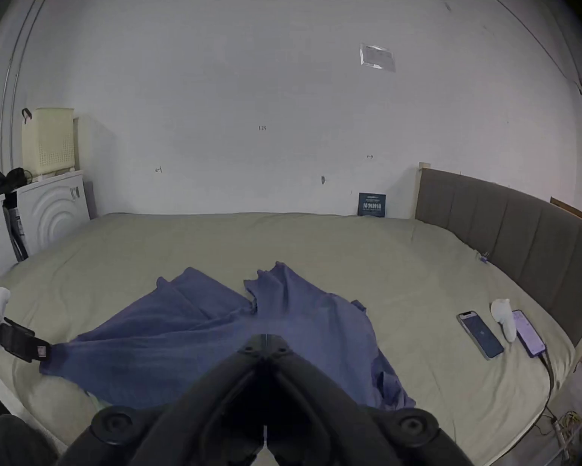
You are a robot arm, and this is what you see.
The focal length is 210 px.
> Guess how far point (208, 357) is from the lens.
Point (208, 357) sits about 26.1 centimetres away.
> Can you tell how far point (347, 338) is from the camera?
Roughly 31.1 centimetres from the viewpoint.
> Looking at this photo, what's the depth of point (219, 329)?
I'd say 32.2 centimetres.
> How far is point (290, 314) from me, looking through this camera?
Depth: 36.7 centimetres.
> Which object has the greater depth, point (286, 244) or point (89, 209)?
Point (89, 209).
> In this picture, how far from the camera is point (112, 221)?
Point (112, 221) sits about 92.9 centimetres away.
